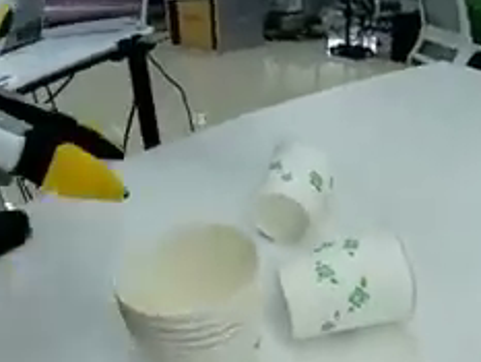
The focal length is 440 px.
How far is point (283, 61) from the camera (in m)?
4.031
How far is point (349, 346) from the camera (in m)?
0.291
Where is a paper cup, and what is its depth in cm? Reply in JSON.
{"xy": [354, 284], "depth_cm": 26.5}
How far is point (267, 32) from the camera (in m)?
4.711
